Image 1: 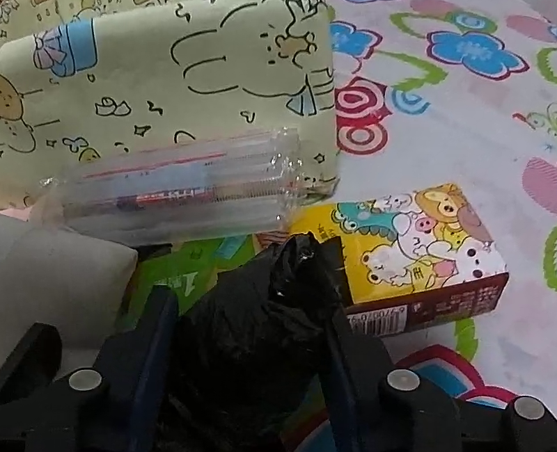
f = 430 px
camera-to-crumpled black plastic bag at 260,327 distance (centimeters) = 9.8
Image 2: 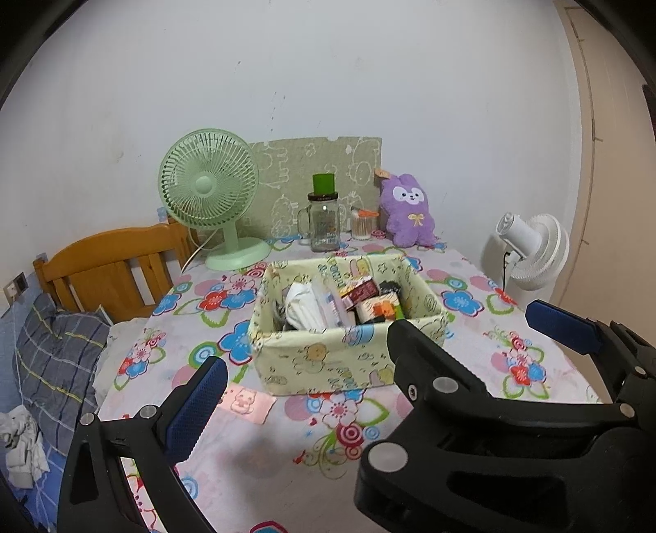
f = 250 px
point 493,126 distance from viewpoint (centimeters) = 59.8
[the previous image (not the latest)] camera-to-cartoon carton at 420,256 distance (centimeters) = 13.9
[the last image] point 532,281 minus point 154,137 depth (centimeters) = 13.0
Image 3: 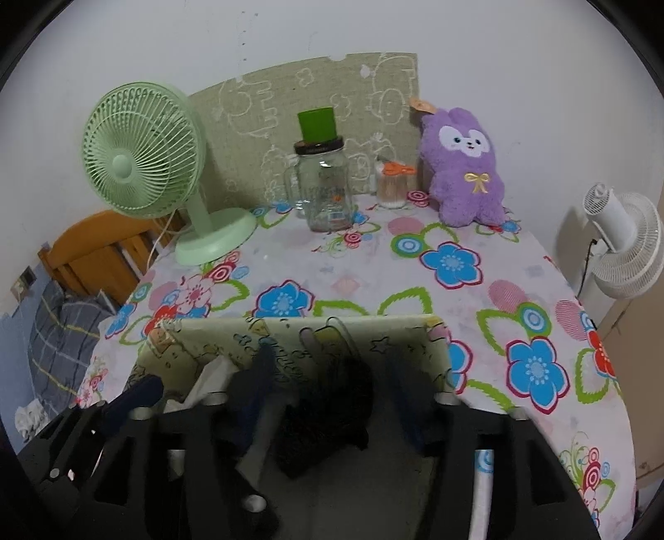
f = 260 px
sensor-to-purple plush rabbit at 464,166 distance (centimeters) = 31.8
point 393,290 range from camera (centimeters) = 28.2
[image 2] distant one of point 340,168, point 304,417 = point 340,168
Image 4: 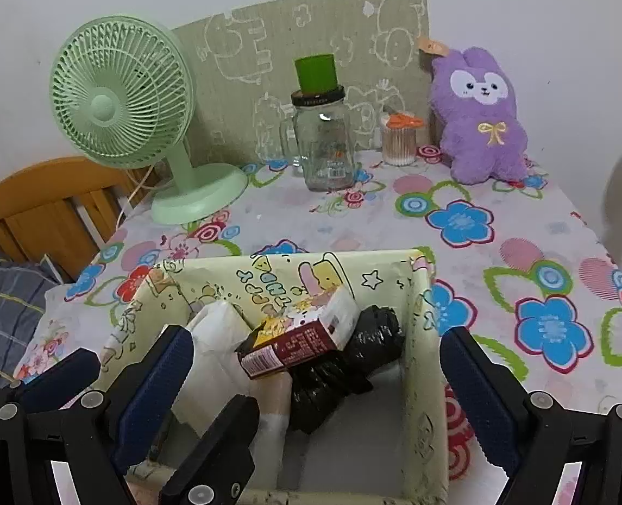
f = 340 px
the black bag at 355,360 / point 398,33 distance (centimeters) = 48.1
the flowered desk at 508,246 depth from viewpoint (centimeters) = 31.6
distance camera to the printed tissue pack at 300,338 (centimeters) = 17.9
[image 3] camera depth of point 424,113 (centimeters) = 34.9
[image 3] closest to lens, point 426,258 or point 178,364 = point 178,364
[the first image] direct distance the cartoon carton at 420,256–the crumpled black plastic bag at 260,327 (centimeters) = 6.7
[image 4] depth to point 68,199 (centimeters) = 68.4
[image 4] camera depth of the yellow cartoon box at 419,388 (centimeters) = 14.4
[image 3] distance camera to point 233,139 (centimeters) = 41.6
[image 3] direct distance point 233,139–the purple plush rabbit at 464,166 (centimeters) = 41.9
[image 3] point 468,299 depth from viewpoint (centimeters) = 25.3
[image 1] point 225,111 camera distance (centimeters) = 16.0
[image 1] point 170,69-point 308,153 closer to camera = point 170,69
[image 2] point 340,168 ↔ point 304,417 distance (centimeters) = 62.1
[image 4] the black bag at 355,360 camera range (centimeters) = 20.3
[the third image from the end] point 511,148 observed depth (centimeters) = 64.0
